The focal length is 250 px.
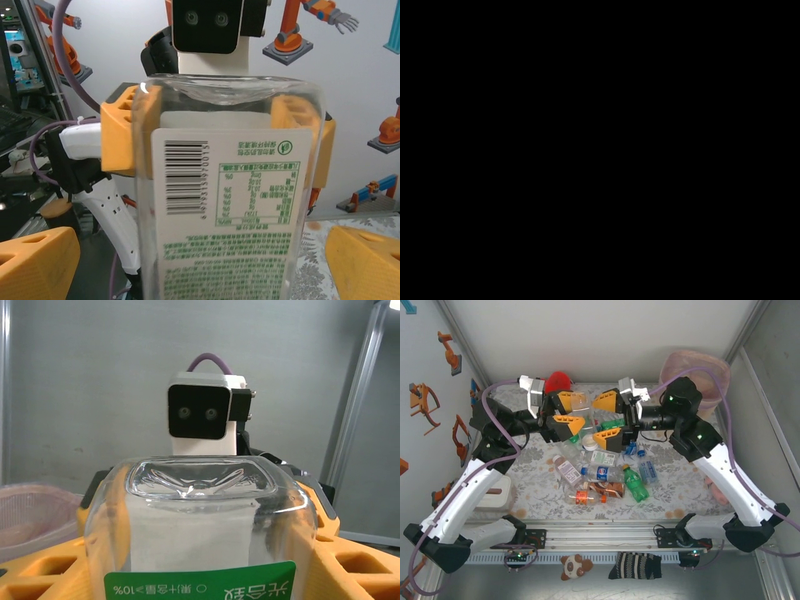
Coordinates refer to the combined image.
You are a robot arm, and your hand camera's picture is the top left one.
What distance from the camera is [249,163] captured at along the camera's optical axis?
80 millimetres

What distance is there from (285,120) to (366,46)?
0.700 m

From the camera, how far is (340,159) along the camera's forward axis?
2.454 feet

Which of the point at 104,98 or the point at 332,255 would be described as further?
the point at 104,98

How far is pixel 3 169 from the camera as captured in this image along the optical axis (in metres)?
1.216

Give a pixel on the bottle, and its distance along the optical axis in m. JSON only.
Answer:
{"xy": [232, 207], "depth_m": 0.086}

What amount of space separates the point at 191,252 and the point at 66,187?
0.419 meters

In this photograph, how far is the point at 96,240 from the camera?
0.766m

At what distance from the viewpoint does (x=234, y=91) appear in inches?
3.05

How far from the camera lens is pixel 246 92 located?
78 millimetres

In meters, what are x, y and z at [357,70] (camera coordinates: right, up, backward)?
(0.408, 0.205, -0.633)

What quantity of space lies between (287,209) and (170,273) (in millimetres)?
52

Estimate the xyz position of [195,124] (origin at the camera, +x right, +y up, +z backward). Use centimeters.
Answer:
(-0.2, 0.8, -7.7)

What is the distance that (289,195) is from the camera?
8.5 centimetres

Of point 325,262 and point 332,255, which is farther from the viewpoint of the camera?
point 325,262

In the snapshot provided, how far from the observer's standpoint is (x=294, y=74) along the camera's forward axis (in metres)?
0.645

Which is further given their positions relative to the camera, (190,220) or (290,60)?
(290,60)

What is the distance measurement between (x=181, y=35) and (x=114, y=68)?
569mm
